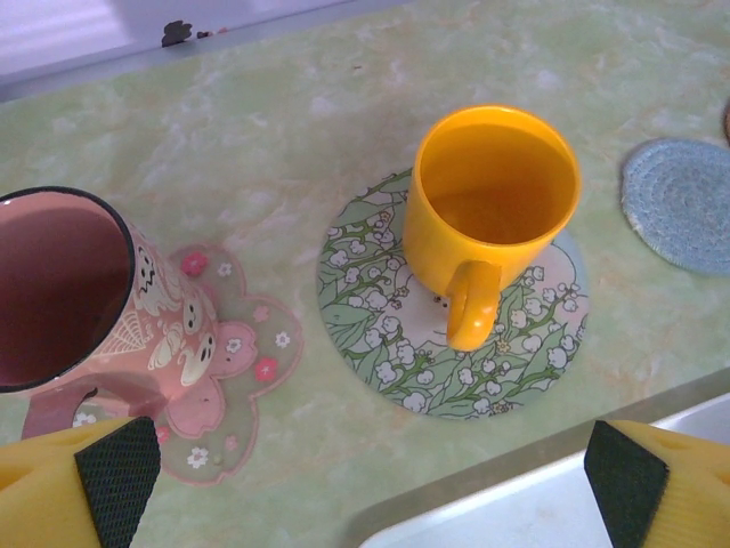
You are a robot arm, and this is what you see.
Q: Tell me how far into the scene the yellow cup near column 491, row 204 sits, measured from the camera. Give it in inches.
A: ~11.9 inches
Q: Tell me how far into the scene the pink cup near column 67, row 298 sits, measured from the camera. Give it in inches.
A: ~9.8 inches
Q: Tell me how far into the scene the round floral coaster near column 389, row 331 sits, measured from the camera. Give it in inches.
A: ~11.4 inches
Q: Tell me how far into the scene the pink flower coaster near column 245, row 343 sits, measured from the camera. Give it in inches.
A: ~11.4 inches
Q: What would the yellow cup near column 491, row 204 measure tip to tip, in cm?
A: ~11.2 centimetres
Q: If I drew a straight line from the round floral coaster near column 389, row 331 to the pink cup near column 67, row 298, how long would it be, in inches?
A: ~7.4 inches
